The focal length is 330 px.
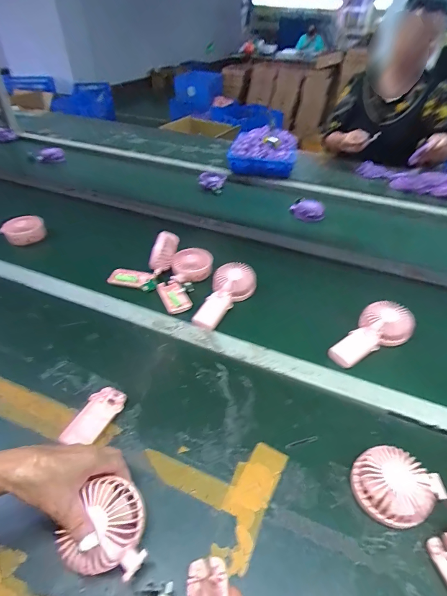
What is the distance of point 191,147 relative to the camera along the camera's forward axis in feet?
5.32

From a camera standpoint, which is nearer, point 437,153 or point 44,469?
point 44,469

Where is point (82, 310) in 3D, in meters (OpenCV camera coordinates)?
(-0.291, 0.025, 0.673)

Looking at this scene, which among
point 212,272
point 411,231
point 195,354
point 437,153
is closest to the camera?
point 195,354

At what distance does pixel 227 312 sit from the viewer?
671 mm

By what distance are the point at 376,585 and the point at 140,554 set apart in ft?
0.85

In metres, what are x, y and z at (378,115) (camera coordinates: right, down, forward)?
(0.682, -0.804, 1.438)

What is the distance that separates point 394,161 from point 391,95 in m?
0.27

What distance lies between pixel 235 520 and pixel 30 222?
0.84 metres

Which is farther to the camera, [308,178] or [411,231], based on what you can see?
[308,178]

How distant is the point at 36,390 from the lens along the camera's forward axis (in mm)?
529

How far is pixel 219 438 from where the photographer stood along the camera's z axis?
474 mm

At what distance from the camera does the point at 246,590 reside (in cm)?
35.2

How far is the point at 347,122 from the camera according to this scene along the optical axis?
1.51m

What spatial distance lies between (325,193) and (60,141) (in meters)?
1.33

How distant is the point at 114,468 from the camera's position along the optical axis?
38.1 centimetres

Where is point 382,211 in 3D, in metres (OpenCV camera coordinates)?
(0.529, -0.286, 1.083)

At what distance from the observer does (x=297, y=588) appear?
35.3 centimetres

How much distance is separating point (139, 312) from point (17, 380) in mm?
236

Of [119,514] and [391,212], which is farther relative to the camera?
[391,212]

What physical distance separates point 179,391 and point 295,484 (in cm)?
21.9

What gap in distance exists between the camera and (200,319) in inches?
25.28

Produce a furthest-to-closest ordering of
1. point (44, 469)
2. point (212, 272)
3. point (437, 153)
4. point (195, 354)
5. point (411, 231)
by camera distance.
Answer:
point (437, 153), point (411, 231), point (212, 272), point (195, 354), point (44, 469)
